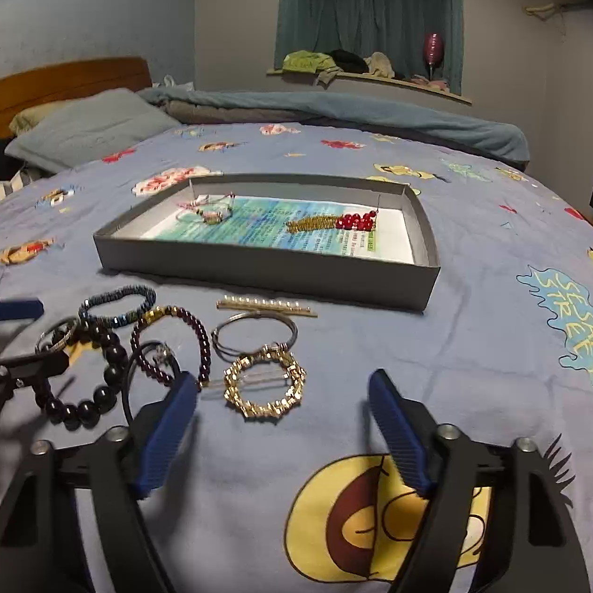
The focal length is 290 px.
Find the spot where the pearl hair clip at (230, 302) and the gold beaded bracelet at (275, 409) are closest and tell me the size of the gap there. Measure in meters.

0.034 metres

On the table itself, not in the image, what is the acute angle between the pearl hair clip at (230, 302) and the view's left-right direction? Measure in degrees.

10 degrees

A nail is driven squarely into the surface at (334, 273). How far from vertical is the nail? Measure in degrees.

89 degrees

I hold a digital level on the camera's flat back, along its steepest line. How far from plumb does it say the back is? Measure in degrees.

39 degrees

